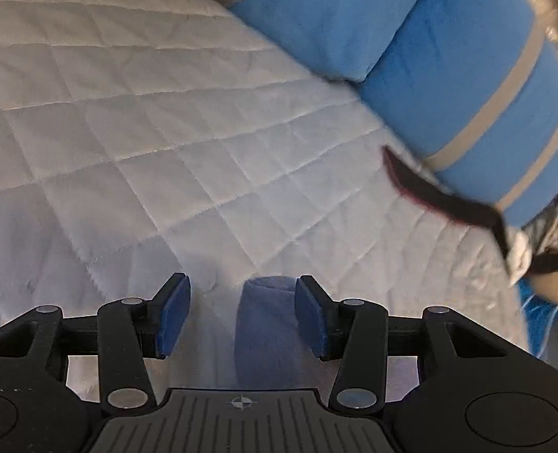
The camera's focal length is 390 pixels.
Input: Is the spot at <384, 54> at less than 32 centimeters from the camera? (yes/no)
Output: No.
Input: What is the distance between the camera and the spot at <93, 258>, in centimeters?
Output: 15.0 centimeters.
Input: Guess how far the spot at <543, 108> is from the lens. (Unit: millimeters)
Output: That's 541 millimeters.
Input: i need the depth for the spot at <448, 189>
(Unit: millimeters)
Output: The depth is 609 millimeters.
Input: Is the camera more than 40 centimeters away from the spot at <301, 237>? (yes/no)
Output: No.
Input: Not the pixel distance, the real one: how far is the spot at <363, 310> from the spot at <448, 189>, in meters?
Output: 0.572 meters
